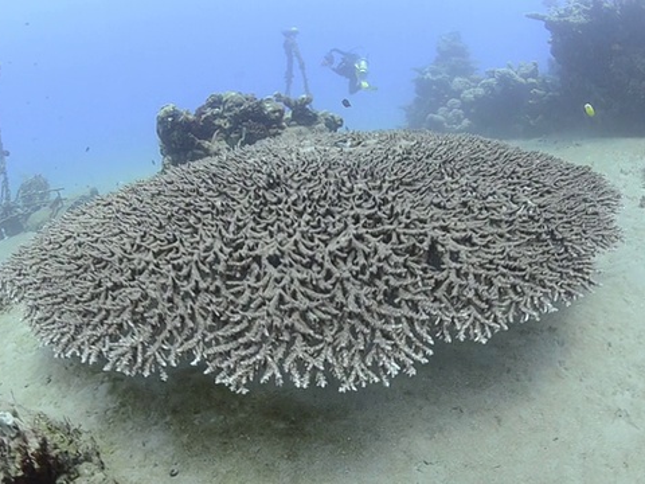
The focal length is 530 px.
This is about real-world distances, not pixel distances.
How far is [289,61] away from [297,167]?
23.9 meters

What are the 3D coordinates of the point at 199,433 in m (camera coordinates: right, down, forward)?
(-0.78, 1.22, 3.39)

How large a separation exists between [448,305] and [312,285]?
0.87 meters

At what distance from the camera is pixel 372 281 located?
336 centimetres

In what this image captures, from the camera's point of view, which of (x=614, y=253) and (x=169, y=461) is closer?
(x=169, y=461)

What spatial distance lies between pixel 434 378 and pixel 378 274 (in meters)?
0.88

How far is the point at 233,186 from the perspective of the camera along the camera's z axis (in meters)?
4.47

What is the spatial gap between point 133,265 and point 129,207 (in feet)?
3.78

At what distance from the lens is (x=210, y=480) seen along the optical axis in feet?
10.3

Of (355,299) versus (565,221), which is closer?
(355,299)

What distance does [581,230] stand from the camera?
417 centimetres

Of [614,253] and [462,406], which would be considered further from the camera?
[614,253]

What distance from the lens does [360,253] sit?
3.49 metres

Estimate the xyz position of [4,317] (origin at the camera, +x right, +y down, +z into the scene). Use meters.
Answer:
(-3.14, 0.75, 5.38)

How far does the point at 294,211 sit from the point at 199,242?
2.40ft

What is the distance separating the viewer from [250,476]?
3.14m

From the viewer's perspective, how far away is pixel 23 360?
4411 millimetres

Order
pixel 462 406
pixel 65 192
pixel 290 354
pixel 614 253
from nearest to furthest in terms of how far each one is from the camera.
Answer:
pixel 290 354 < pixel 462 406 < pixel 614 253 < pixel 65 192

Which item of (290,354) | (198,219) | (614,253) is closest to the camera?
(290,354)

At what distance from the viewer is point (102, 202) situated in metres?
5.35

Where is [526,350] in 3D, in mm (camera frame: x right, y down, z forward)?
(1551, 823, 3959)

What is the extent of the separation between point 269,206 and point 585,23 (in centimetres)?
1110

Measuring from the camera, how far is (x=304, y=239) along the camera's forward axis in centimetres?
363
